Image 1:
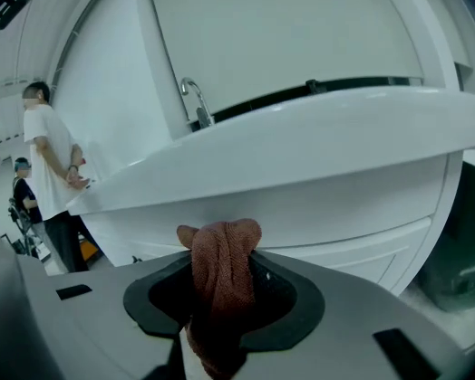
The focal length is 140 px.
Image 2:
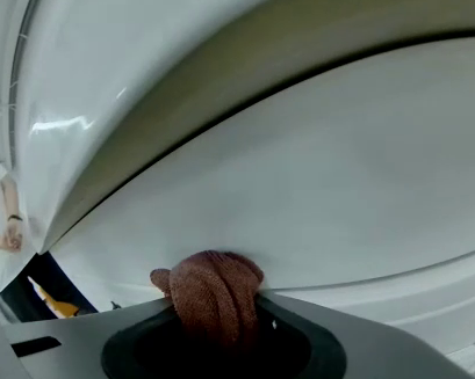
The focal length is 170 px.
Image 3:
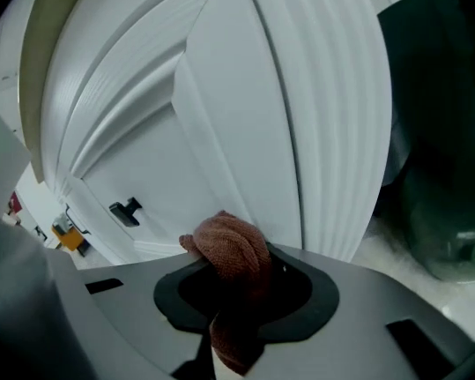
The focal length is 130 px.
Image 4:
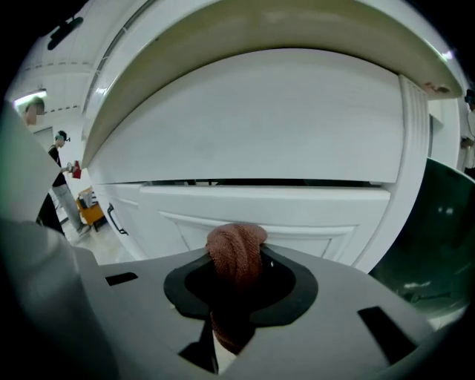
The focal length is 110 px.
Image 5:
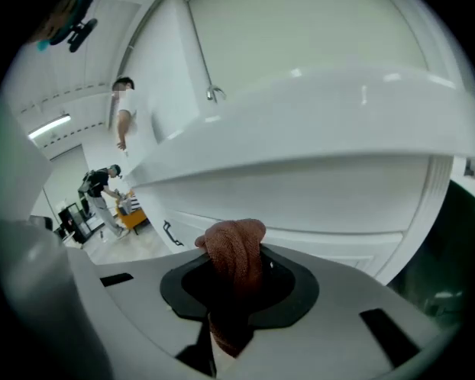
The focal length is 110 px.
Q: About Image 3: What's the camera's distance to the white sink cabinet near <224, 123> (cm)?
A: 5.6 cm.
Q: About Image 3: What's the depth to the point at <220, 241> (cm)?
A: 8.6 cm.
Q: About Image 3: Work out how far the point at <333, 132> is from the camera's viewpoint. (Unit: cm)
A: 4.8 cm.
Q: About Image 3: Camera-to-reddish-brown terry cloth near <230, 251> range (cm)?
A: 8.4 cm.
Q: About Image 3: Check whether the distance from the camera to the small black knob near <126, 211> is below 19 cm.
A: Yes.
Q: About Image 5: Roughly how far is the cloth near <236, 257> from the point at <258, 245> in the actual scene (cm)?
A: 2.0 cm.
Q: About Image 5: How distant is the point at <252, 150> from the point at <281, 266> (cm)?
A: 8.2 cm.
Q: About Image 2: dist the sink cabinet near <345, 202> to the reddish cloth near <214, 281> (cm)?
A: 7.0 cm.
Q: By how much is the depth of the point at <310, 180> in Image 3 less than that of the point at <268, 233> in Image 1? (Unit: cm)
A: 9.3 cm.
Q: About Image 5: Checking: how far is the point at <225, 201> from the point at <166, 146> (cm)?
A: 11.5 cm.
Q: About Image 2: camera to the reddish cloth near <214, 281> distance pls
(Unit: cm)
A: 8.1 cm.
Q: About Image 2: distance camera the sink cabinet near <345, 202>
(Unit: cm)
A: 5.9 cm.
